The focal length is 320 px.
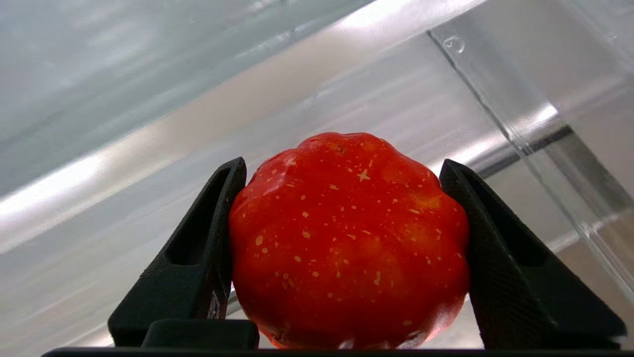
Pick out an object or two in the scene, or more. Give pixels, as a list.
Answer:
- drawer (519, 98)

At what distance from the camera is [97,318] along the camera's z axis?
0.199 meters
